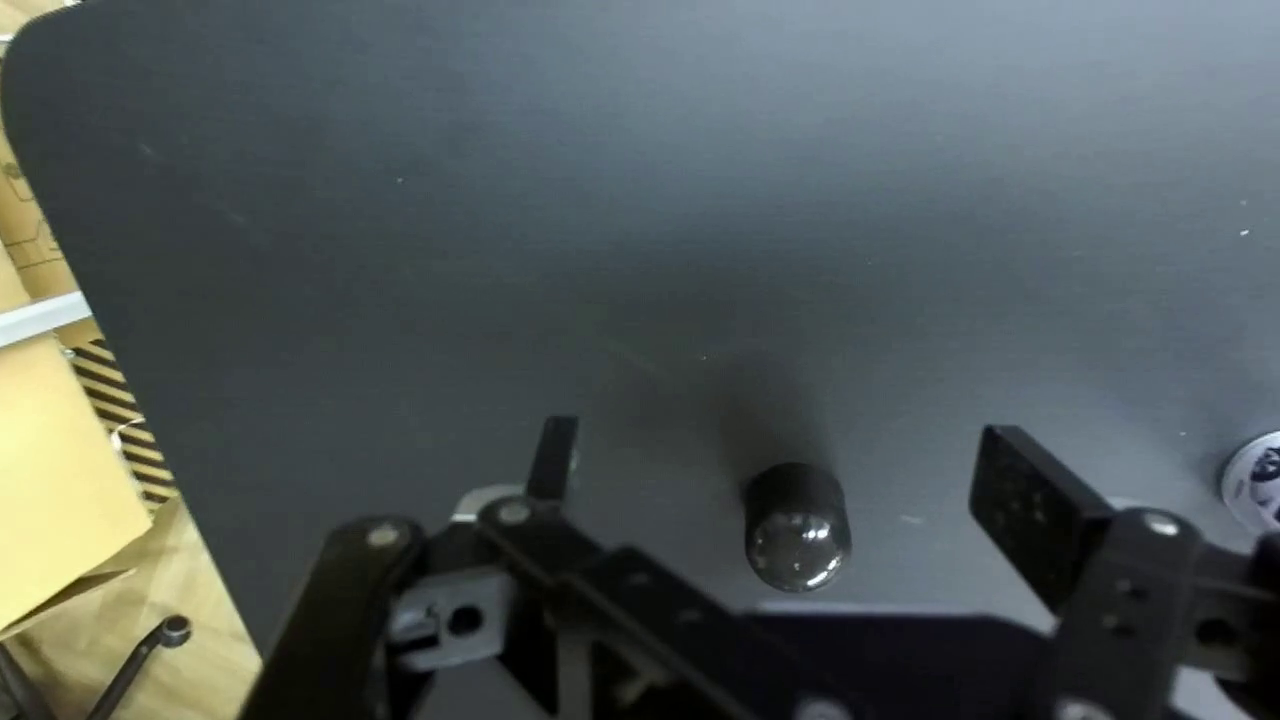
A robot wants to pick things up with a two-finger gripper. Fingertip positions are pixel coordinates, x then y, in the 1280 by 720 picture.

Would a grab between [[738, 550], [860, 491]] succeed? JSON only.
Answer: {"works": true}

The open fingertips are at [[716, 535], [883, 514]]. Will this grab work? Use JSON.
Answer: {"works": true}

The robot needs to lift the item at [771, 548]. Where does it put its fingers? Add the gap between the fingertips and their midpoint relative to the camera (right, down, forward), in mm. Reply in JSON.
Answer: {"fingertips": [[726, 520], [870, 517]], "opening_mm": 72, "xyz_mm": [77, 79, 371]}

